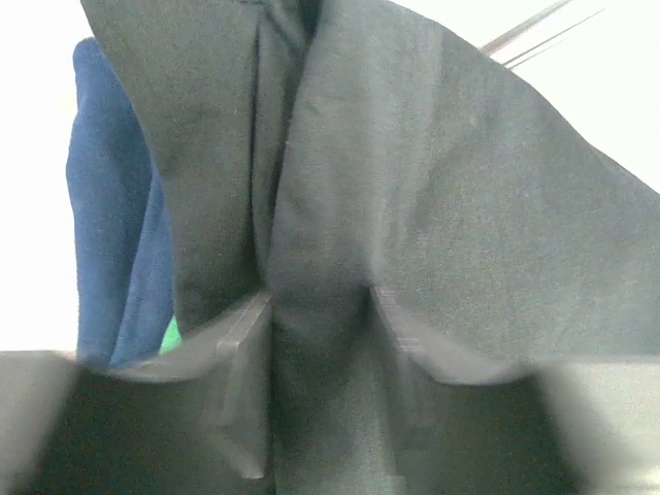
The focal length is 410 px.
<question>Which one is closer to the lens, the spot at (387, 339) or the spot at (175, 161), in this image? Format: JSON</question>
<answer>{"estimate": "spot at (387, 339)"}</answer>
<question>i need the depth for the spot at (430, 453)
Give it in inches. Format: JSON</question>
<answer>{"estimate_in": 2.7}</answer>
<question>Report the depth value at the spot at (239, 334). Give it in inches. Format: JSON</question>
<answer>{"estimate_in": 3.8}</answer>
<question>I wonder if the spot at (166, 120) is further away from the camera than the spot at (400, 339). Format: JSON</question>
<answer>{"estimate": true}</answer>
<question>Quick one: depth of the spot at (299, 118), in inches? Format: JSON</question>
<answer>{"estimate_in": 5.3}</answer>
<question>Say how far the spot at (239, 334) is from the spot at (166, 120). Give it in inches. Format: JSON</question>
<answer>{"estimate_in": 3.1}</answer>
